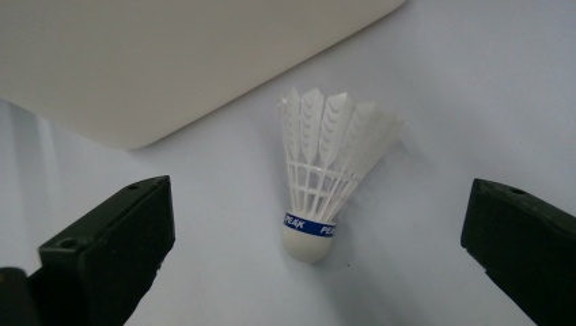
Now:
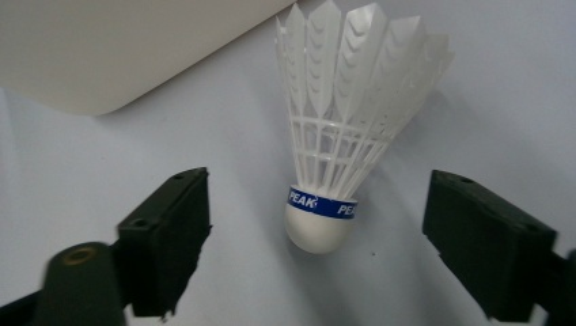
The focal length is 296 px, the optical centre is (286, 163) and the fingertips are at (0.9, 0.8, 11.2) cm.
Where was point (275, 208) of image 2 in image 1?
[273, 228]
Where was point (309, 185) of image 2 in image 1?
[300, 211]
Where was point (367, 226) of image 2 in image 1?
[344, 243]
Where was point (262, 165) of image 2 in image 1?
[264, 194]
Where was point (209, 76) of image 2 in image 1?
[223, 121]
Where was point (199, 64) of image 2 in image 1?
[214, 111]
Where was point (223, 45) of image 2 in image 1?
[235, 99]
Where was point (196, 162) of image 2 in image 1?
[209, 190]
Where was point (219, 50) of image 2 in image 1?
[231, 101]
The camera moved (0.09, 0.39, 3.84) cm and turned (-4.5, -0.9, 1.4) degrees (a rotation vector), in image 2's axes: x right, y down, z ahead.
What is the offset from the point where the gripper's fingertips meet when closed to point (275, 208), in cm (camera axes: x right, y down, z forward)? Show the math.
In image 1: (273, 228)
Lens distortion: small
With the camera's turn undone = (273, 228) rotated by (4.5, 0.9, -1.4) degrees = (279, 204)
Disparity in x = 279 - 275 = 4 px, too small to triangulate
Depth ≈ 12.9 cm
Right of the camera = (x - centre x) * depth / focal length = (275 - 286) * 12.9 / 296 = -0.5 cm
Down from the camera = (y - centre y) * depth / focal length = (208 - 163) * 12.9 / 296 = 2.0 cm
Offset = (right, down, depth) - fingertips = (-0.5, 2.0, 12.9) - (0.9, 0.8, 11.2) = (-1.4, 1.2, 1.7) cm
Between the fingers? maybe
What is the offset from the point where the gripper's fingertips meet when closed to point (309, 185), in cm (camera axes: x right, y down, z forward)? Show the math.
In image 1: (300, 211)
Lens distortion: small
With the camera's turn undone = (300, 211) rotated by (4.5, 0.9, -1.4) degrees = (305, 187)
Disparity in x = 305 - 309 = -4 px, too small to triangulate
Depth ≈ 10.7 cm
Right of the camera = (x - centre x) * depth / focal length = (309 - 286) * 10.7 / 296 = 0.8 cm
Down from the camera = (y - centre y) * depth / focal length = (185 - 163) * 10.7 / 296 = 0.8 cm
Offset = (right, down, depth) - fingertips = (0.8, 0.8, 10.7) - (0.9, 0.8, 11.2) = (-0.1, 0.0, -0.5) cm
Between the fingers? yes
